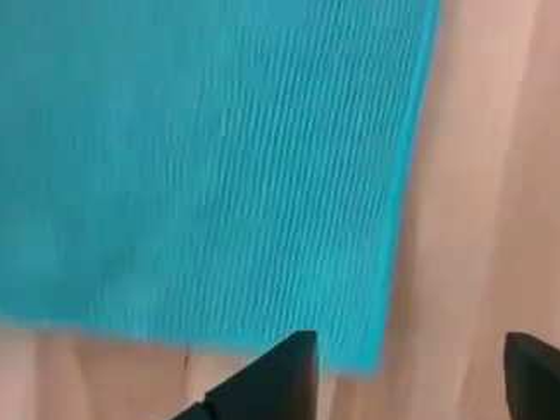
**Question:** What planar move lines the claw up with the teal microfiber towel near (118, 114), no forward motion in cm?
**Answer:** 7.5 cm to the left, then 4.1 cm up

**Question:** How deep is the teal microfiber towel relative to the fingertips, in the gripper's pointing direction in cm?
**Answer:** about 5.4 cm

